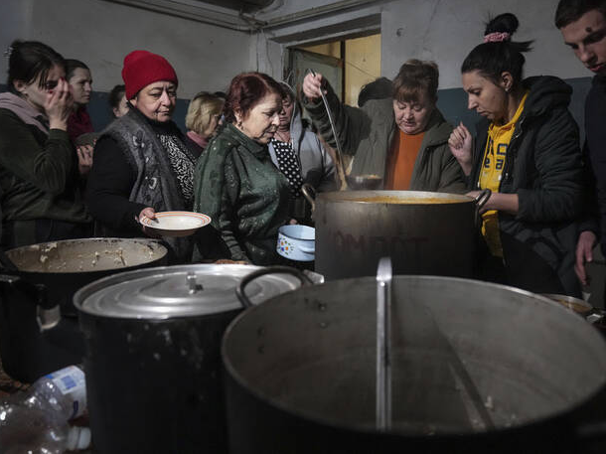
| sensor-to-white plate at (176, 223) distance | 172 cm |
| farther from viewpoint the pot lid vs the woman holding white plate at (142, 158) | the woman holding white plate |
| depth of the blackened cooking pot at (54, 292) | 100 cm |
